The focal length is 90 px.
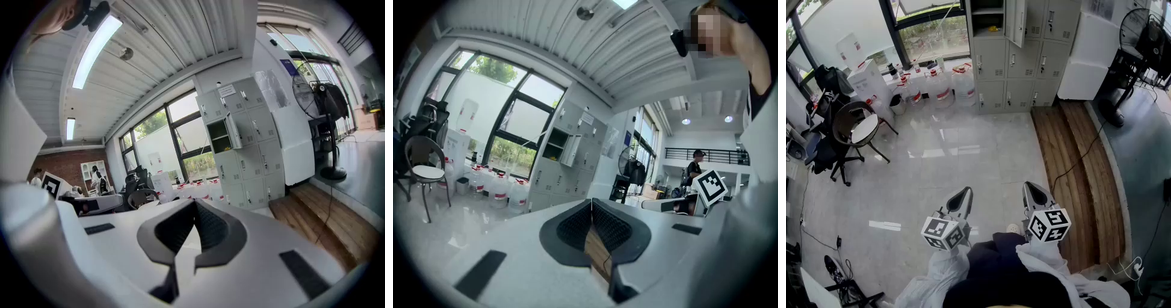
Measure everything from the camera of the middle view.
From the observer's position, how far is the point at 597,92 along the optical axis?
6.185ft

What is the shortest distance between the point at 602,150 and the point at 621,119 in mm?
1351

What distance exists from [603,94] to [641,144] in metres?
3.021

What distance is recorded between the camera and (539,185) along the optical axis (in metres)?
1.075

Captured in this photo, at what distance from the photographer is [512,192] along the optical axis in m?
1.033

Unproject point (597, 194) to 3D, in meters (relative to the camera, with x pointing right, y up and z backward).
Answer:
(0.178, -0.702, -1.511)

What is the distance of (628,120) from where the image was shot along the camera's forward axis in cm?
270.1

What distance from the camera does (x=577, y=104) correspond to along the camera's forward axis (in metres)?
1.753

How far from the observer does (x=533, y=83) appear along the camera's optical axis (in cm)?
151.6

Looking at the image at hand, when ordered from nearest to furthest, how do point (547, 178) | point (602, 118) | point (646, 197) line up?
point (547, 178), point (602, 118), point (646, 197)

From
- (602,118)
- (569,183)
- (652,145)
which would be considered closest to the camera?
(569,183)

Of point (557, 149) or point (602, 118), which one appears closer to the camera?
point (557, 149)

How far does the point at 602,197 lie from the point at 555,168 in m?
1.015

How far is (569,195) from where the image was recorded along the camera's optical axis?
4.259ft

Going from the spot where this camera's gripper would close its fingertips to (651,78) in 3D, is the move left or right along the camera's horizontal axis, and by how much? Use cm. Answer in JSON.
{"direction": "right", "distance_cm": 124.9}

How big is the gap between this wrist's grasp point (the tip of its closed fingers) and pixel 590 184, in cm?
146.6

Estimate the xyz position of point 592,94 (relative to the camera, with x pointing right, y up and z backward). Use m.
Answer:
(0.098, 1.418, -1.924)

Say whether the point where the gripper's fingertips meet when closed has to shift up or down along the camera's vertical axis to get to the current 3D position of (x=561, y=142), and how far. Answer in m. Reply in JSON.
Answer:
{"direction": "up", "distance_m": 0.249}

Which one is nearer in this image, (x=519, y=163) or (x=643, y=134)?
(x=519, y=163)

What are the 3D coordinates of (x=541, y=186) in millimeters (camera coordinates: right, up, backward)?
(-602, -433, -1087)

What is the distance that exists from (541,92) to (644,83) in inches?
85.45

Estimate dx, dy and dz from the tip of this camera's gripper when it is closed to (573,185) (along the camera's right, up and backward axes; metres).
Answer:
(-0.228, -0.438, -1.222)

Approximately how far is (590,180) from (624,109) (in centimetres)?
193.3

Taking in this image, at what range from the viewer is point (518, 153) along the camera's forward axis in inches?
60.08

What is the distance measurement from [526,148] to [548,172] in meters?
0.909

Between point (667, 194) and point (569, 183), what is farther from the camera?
point (667, 194)

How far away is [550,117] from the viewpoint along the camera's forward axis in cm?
173.7
